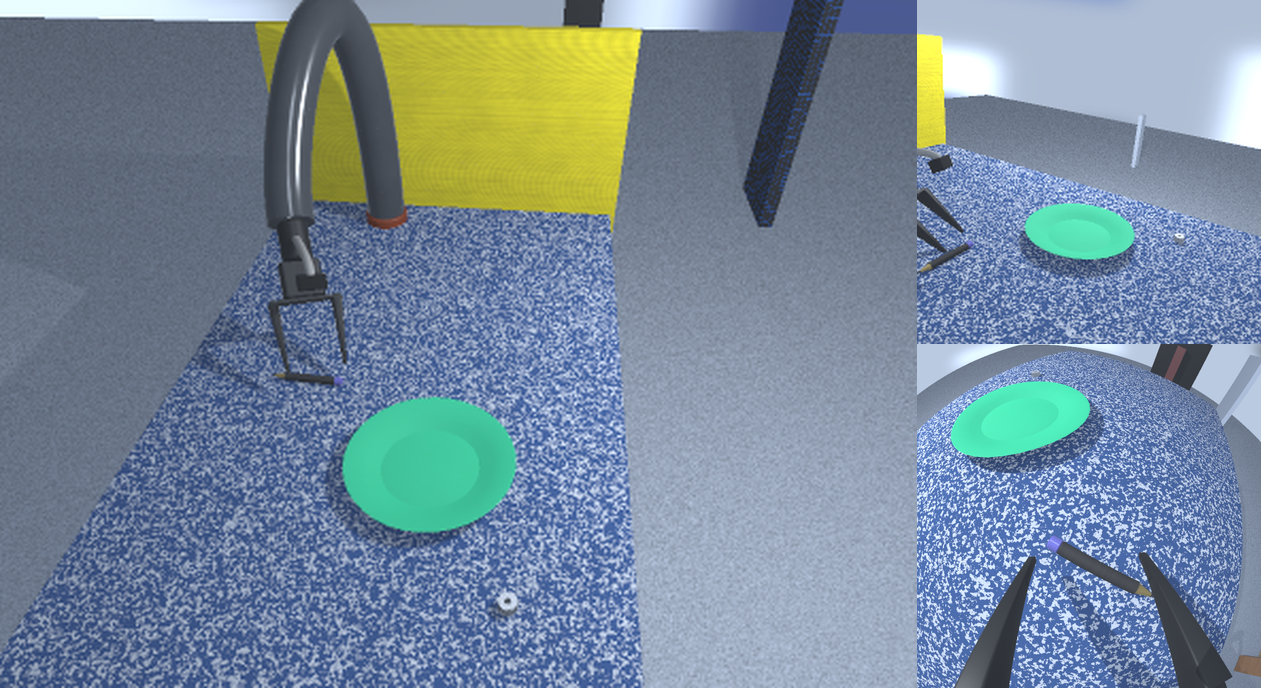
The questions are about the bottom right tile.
Work out how far the plate @ (1019, 419) is from the camera's viewpoint.
Options: 109 mm | 488 mm | 230 mm
230 mm
The spot at (1177, 387) from the gear @ (1035, 374), distance?
Options: 525 mm | 849 mm
525 mm
the marker @ (1096, 567) vs the gear @ (1035, 374), which is further away
Options: the gear | the marker
the gear
Need to know how much deeper the spot at (1082, 375) is than the spot at (1197, 546).
Options: 306 mm | 167 mm
167 mm
please estimate depth for the spot at (1176, 393)
Options: 116 mm | 220 mm | 416 mm
416 mm
What's the spatial distance between the spot at (990, 481) and the marker @ (1096, 567)?
Options: 161 mm | 398 mm | 626 mm | 253 mm
161 mm
